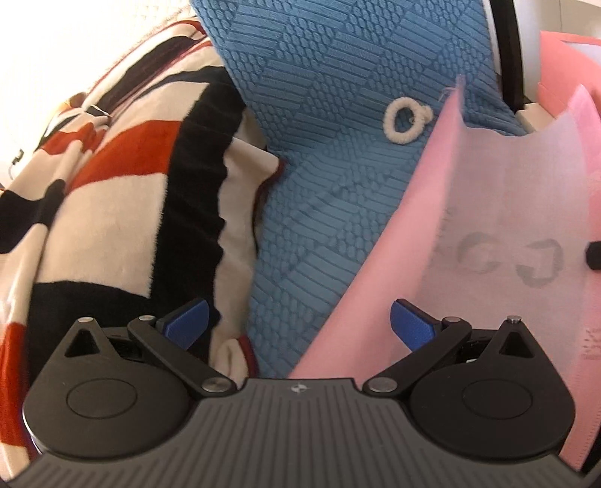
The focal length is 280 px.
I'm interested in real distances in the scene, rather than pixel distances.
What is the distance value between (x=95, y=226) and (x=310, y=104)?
0.274m

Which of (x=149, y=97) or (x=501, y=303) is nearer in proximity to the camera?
(x=501, y=303)

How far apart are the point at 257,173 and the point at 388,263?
202 millimetres

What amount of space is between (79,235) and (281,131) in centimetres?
26.8

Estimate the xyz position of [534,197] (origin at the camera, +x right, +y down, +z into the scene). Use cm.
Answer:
(23.2, -3.7, 19.8)

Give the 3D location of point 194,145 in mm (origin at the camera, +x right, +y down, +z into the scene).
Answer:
(-102, -92, 266)

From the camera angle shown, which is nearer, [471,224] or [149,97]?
[471,224]

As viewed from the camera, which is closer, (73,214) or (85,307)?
(85,307)

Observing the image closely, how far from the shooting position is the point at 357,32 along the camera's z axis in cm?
25.4

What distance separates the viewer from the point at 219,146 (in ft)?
0.952

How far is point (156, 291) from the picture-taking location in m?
0.185

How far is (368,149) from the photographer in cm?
33.8

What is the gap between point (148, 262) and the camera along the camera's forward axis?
18.8cm

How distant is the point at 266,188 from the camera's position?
33.8 centimetres

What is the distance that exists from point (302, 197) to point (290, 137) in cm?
9.0

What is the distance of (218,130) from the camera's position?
30.2 centimetres

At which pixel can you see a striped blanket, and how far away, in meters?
(124,180), 0.219 meters

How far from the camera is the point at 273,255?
0.924 ft
